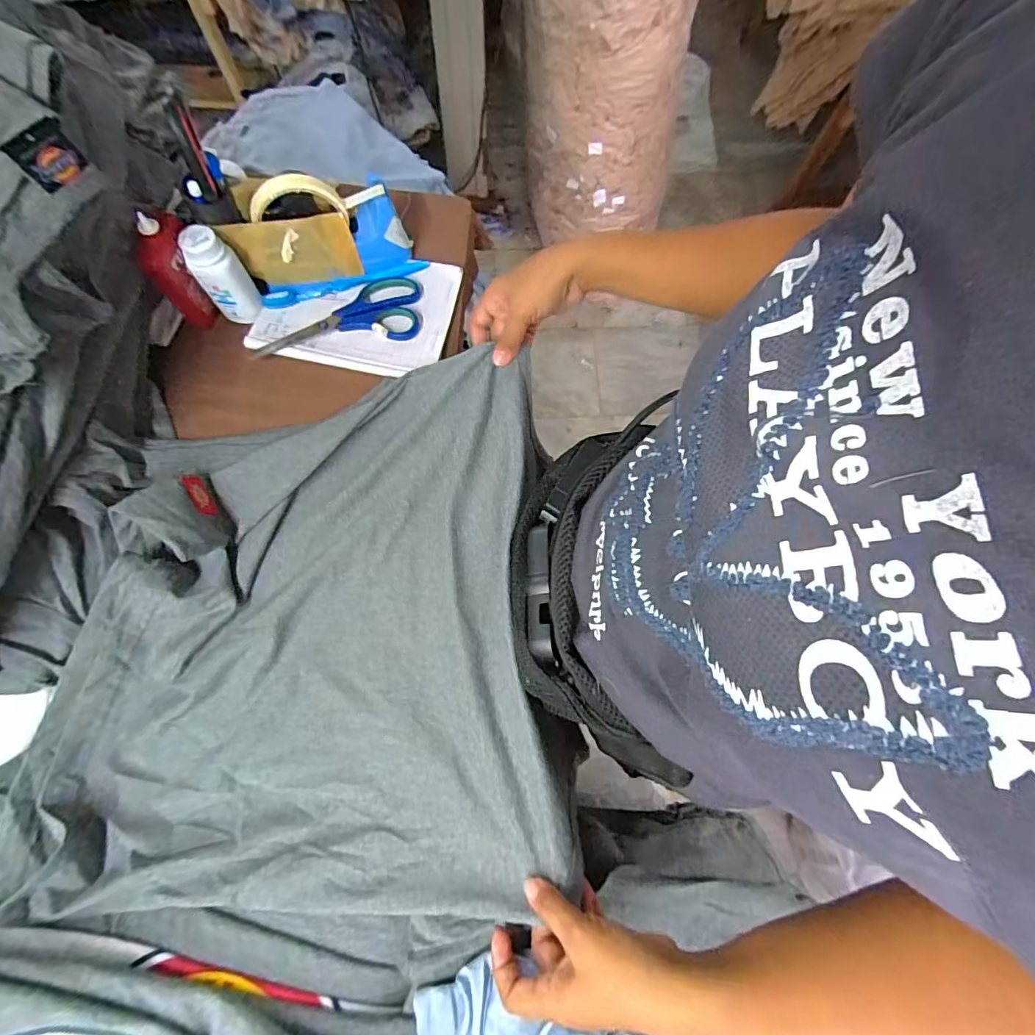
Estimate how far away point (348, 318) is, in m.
0.521
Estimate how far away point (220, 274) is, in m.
0.468
